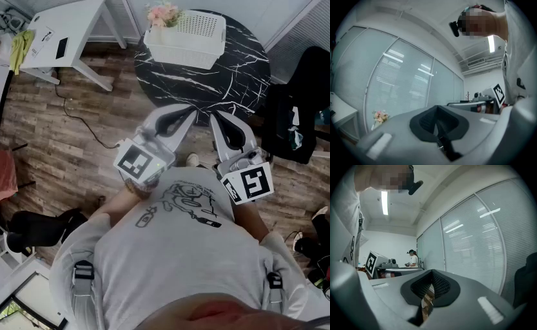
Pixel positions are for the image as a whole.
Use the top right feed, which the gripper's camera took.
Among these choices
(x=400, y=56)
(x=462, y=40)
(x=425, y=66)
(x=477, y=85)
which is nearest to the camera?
(x=400, y=56)

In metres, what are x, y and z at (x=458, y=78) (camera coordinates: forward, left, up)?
(2.064, -1.070, 0.176)

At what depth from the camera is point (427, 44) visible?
1.271 metres

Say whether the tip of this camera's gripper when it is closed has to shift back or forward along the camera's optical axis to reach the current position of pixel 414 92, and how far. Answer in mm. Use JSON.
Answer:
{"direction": "forward", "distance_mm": 766}

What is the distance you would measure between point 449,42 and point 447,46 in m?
0.372

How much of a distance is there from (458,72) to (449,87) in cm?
119.6

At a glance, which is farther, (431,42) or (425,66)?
(431,42)

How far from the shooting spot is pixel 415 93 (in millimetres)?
874

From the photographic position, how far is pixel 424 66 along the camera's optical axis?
110.5cm

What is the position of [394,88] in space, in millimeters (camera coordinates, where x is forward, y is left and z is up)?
(666, 661, -112)

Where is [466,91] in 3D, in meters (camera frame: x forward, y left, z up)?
(2.258, -1.659, -0.472)

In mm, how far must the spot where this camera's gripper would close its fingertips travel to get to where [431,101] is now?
1012

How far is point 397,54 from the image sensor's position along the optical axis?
0.751 meters

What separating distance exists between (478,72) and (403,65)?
125.90 inches

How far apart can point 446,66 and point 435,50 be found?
638 mm

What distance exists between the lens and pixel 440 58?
1540 millimetres

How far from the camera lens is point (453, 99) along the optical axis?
1571 millimetres

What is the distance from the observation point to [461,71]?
96.21 inches

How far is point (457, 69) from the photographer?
2.148 metres

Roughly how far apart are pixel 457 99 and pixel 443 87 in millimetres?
952

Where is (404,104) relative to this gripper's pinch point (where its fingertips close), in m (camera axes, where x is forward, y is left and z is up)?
(0.619, 0.523, -0.347)

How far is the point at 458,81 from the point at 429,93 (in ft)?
5.203

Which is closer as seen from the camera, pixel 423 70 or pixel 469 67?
pixel 423 70

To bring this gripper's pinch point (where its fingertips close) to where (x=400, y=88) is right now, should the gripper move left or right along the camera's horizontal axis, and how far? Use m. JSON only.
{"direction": "left", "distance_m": 0.594}

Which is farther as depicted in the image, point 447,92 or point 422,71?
point 447,92

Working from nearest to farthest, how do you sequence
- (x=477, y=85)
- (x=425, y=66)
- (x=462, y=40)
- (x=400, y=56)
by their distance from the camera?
(x=400, y=56) < (x=425, y=66) < (x=462, y=40) < (x=477, y=85)

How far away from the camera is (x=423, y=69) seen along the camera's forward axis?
108.1cm
